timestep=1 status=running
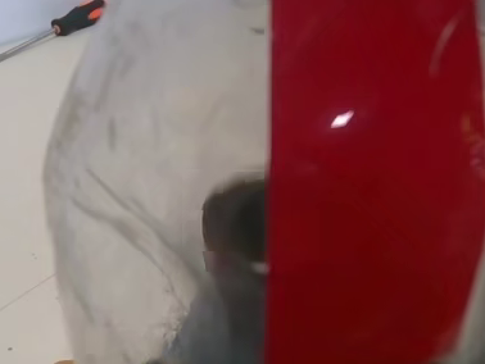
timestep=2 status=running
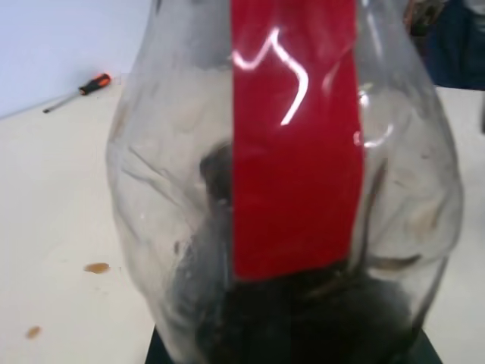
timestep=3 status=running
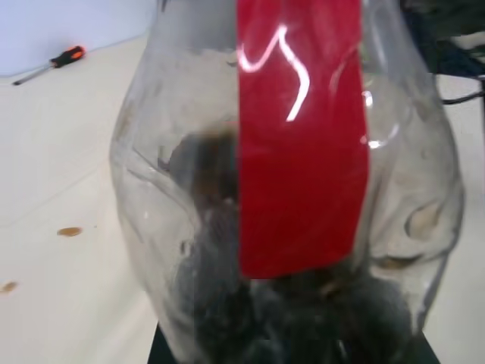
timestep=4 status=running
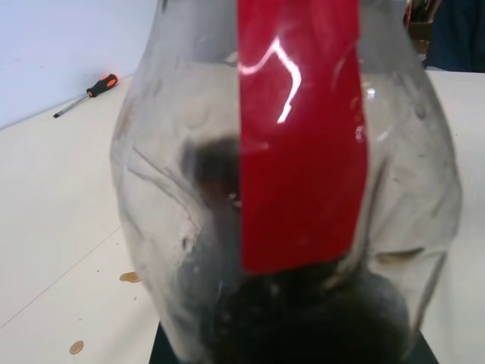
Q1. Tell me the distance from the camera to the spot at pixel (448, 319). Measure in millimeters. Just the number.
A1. 205

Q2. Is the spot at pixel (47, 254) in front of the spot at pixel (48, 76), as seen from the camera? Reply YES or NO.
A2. YES.

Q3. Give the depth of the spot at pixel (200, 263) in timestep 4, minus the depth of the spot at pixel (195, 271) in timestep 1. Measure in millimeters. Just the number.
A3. -39

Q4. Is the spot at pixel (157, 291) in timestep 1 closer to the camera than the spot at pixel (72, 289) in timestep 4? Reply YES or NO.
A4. YES.

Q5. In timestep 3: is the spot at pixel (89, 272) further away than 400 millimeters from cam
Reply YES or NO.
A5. NO.

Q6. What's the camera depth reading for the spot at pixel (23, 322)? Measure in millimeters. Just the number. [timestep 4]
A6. 229

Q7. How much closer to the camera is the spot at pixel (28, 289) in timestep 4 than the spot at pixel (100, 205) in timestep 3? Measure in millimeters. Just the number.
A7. 58

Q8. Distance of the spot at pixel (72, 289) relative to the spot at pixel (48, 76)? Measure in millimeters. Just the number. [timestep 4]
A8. 555

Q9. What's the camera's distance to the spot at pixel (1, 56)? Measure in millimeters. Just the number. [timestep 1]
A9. 597

